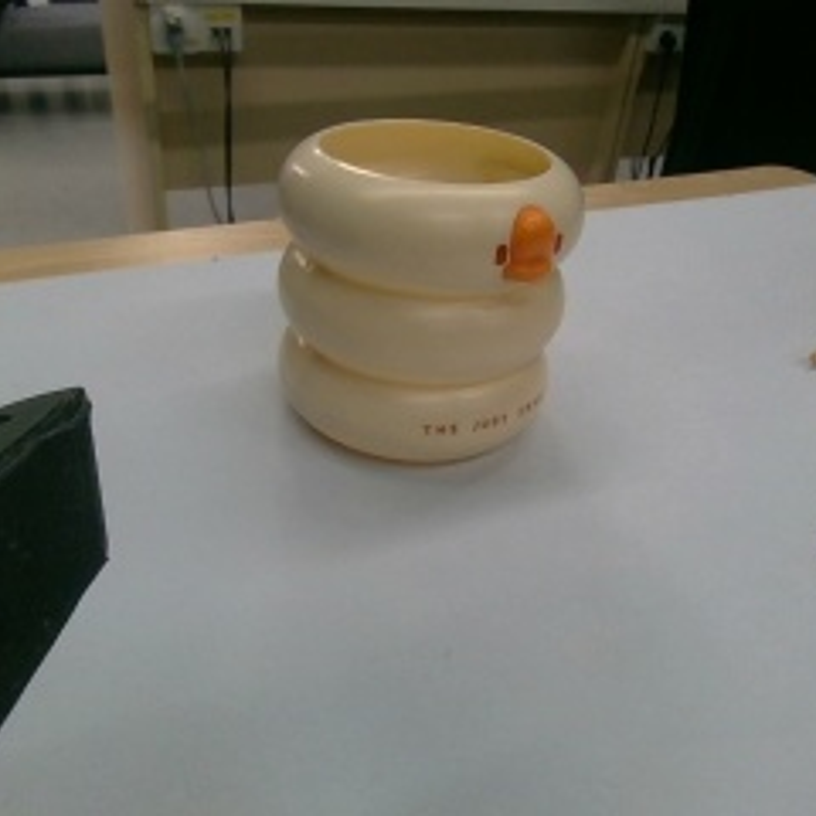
How broad is the cream ringed pot?
A. 6.3 cm B. 4.1 cm C. 14.9 cm D. 9.7 cm
Answer: D
distance from camera to the cream ringed pot?
A. 22.3 cm B. 10.9 cm
Answer: A
